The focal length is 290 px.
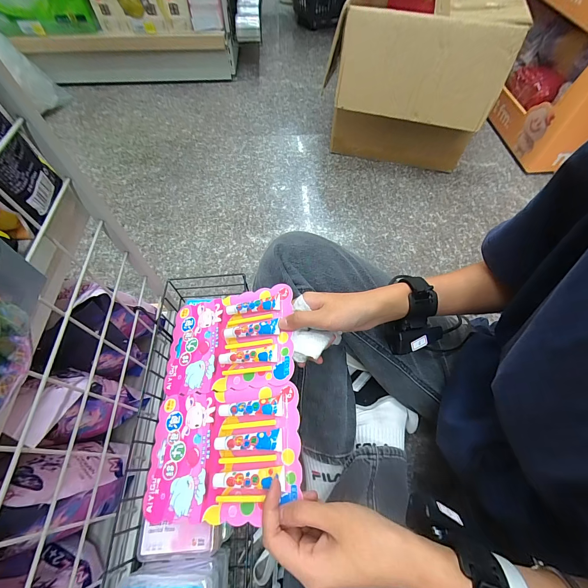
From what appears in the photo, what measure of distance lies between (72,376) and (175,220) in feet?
1.964

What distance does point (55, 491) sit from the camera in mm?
235

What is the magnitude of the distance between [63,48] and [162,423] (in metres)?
1.392

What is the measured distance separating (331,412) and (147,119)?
1132 millimetres

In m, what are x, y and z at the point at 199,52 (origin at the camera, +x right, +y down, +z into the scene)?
(-0.348, -0.890, 1.067)

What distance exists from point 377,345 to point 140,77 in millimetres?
1367

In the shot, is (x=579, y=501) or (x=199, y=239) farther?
(x=199, y=239)

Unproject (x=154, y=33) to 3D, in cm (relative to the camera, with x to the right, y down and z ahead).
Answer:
(-48.4, -90.1, 100.4)

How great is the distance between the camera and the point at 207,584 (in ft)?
0.869

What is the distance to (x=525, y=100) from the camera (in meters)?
0.876

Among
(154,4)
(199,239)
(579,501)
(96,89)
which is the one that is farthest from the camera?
(96,89)

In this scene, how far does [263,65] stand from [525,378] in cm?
145.7

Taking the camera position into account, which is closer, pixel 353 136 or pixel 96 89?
pixel 353 136

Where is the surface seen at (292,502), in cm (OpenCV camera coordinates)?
(-0.1, 18.8, 26.2)

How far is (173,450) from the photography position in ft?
1.093

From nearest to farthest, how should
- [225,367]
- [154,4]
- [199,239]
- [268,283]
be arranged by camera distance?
[225,367]
[268,283]
[199,239]
[154,4]

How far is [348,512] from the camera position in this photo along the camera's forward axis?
0.245 meters

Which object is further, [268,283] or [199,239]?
[199,239]

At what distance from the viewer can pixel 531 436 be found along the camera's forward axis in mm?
255

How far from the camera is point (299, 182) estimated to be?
87.1 centimetres

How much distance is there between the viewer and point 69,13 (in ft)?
3.059

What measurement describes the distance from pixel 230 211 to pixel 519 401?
742 millimetres

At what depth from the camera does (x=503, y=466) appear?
1.089ft
